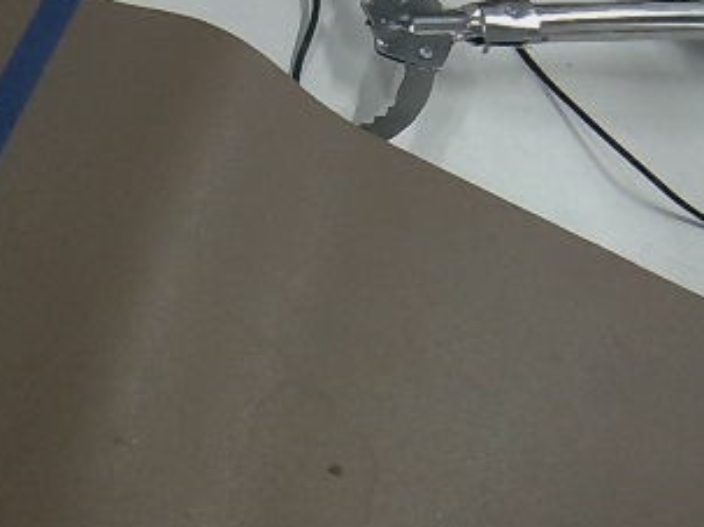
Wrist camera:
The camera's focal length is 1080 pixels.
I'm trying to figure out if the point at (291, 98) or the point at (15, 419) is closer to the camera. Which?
The point at (15, 419).
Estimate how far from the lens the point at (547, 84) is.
572 millimetres.
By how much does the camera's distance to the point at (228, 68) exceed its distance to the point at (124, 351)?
58 millimetres.
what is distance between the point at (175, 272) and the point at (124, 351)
30 millimetres.
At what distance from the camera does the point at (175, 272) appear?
295 millimetres.
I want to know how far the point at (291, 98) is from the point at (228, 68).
22 millimetres.
